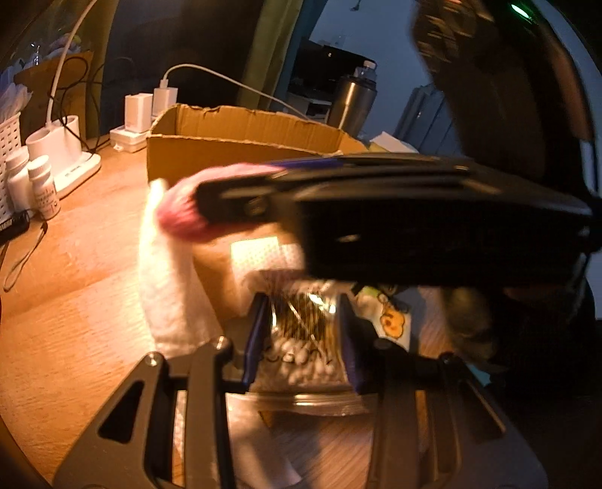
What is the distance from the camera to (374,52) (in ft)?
4.631

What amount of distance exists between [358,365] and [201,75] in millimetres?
963

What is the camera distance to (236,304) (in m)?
0.151

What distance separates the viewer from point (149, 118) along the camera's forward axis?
0.248 metres

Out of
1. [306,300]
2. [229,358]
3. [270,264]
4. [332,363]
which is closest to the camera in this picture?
[229,358]

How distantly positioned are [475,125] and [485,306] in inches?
3.12

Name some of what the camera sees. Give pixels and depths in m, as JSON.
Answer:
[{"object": "pink toy", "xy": [181, 214], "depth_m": 0.089}, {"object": "steel bottle", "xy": [352, 100], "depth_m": 0.395}, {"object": "printed cloth", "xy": [391, 320], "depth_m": 0.148}]

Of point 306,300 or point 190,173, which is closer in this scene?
point 306,300

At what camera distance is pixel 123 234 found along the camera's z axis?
158 millimetres

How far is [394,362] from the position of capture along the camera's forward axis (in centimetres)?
6.5

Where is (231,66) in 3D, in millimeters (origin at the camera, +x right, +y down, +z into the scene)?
(-275, -725, 711)

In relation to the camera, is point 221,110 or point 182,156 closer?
point 182,156

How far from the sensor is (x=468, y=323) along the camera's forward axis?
0.276 feet

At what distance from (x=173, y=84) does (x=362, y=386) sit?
88.8cm

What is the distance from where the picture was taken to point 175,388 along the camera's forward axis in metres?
0.064

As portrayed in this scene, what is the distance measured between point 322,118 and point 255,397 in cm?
155.7

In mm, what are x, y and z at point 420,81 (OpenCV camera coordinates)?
(1086, -1451, 1476)

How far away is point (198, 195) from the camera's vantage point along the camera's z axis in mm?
90
